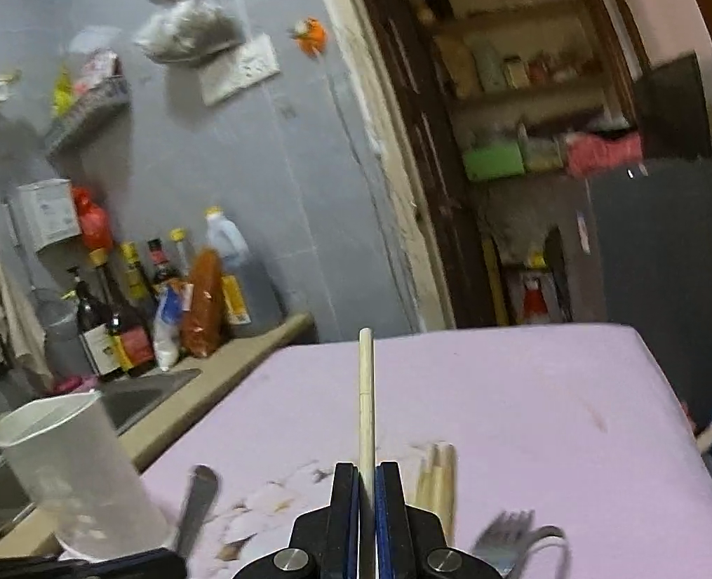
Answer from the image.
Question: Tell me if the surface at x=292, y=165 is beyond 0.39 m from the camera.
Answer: Yep

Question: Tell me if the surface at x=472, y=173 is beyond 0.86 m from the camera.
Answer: Yep

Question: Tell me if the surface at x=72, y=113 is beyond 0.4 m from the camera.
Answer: Yep

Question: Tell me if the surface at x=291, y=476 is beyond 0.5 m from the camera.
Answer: Nope

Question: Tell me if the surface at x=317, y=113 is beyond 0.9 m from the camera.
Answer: Nope

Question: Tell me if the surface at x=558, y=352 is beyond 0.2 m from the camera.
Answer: Yep

